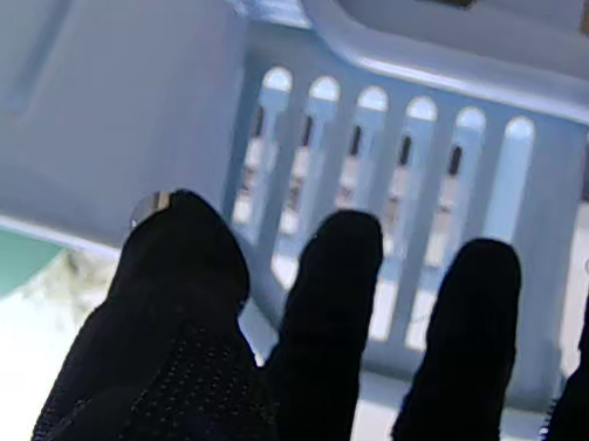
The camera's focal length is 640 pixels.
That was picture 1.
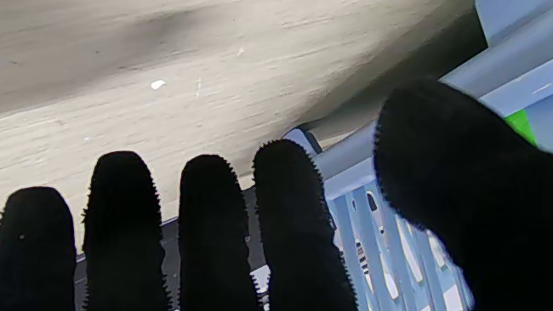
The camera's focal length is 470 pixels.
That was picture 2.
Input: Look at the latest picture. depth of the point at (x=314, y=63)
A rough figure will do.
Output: about 26 centimetres
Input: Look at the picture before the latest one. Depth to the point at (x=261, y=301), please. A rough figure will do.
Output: about 26 centimetres
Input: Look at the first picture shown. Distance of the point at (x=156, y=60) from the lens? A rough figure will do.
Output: about 22 centimetres
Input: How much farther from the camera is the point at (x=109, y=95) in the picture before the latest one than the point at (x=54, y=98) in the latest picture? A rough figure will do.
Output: 6 centimetres
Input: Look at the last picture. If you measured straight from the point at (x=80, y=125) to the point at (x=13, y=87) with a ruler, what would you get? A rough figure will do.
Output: about 5 centimetres
